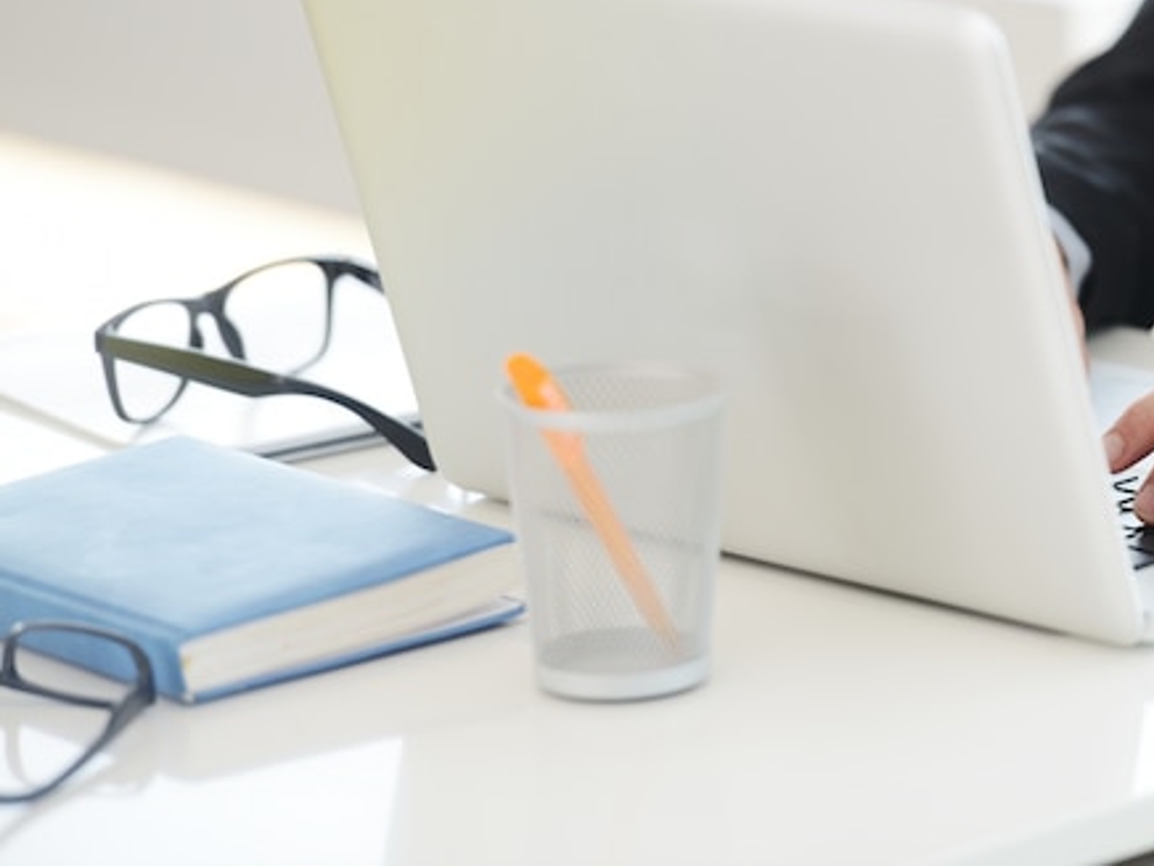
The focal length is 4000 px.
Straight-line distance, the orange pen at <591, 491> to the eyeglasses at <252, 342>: 0.47 m.
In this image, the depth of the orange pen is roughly 1.20 m.
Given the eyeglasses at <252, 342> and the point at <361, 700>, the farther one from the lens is the eyeglasses at <252, 342>.
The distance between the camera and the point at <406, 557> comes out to 1.27 m.
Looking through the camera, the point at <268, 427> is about 1.53 m away.
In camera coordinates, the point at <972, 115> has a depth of 1.18 m.
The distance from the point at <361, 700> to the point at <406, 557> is 0.05 m.
